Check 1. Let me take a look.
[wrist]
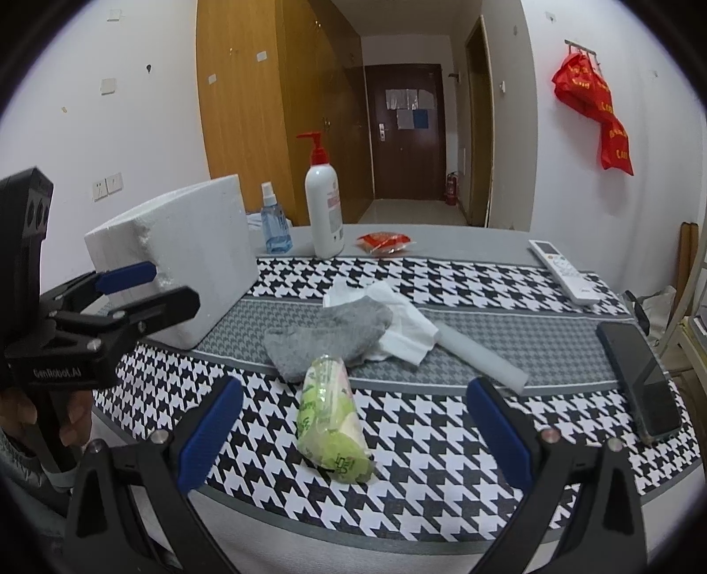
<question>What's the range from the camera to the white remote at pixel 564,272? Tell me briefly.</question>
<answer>About 29.8cm.</answer>
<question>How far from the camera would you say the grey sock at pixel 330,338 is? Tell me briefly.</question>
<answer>23.8cm from the camera.</answer>
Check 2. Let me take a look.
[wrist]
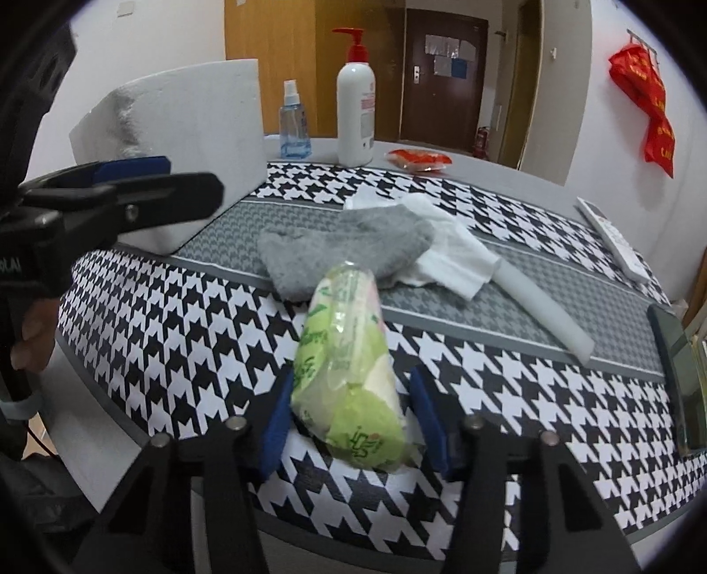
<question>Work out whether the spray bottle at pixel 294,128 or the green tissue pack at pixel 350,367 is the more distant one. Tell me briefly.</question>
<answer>The spray bottle, I'd say.</answer>
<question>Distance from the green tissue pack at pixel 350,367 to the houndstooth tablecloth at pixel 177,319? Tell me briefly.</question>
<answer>About 13.0cm, straight-line.</answer>
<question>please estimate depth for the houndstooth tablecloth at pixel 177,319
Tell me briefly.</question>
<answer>Somewhere near 15.2cm.</answer>
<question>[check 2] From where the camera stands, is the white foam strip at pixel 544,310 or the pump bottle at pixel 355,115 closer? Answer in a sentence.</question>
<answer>The white foam strip is in front.</answer>
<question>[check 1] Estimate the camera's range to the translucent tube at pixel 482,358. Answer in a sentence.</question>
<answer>The depth is 21.2cm.</answer>
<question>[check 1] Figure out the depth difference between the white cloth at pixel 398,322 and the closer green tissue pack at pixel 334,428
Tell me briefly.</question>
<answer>About 10.5cm.</answer>
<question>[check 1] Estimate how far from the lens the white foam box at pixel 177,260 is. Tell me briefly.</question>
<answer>Roughly 23.2cm.</answer>
